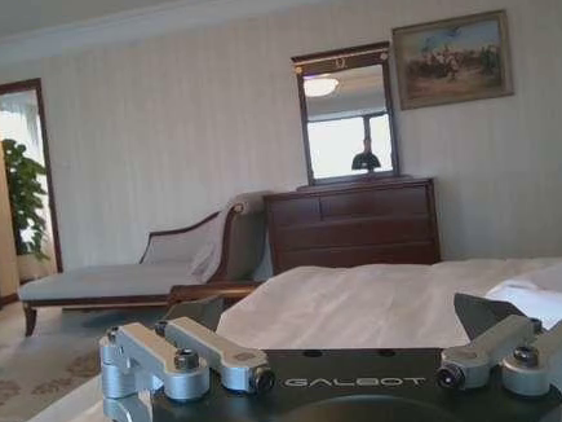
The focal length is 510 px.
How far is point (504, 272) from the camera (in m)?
1.57
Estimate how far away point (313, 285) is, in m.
1.65
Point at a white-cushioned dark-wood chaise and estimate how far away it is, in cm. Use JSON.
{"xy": [220, 249], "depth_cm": 332.2}
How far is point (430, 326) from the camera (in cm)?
112.9
